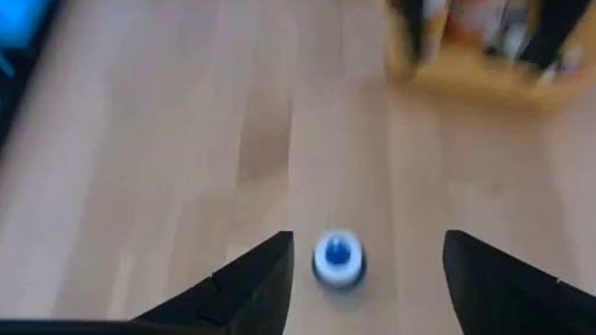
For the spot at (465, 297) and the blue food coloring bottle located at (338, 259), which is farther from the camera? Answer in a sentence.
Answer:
Between the spot at (465, 297) and the blue food coloring bottle located at (338, 259), the object deeper in the scene is the blue food coloring bottle located at (338, 259).
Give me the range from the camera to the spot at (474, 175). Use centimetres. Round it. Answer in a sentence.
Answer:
The spot at (474, 175) appears at a camera distance of 32 cm.
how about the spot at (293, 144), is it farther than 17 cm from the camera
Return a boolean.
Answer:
true
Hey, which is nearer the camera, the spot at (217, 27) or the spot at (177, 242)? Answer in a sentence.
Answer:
Between the spot at (217, 27) and the spot at (177, 242), the one closer to the camera is the spot at (177, 242).
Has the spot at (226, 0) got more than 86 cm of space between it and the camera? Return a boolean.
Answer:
false
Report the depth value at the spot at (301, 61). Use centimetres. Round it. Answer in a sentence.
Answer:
Seen from the camera, the spot at (301, 61) lies at a depth of 41 cm.
